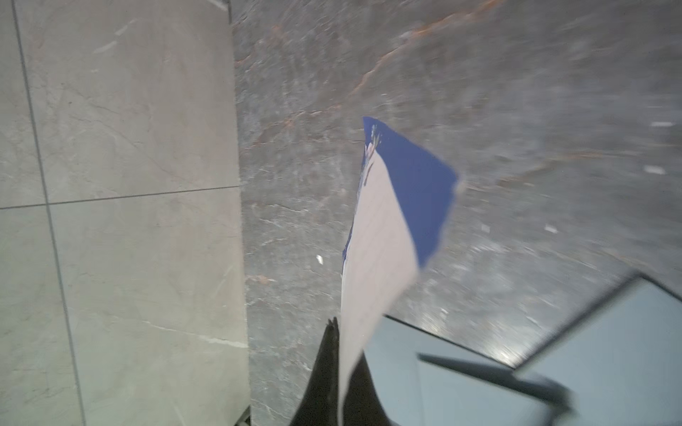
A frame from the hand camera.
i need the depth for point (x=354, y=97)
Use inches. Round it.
9 inches.

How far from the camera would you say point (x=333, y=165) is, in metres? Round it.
0.26 metres.

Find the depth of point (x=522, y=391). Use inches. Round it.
7 inches.

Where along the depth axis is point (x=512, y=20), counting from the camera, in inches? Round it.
7 inches.

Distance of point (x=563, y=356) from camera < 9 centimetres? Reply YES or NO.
NO.

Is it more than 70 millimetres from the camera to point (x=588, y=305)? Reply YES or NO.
YES.

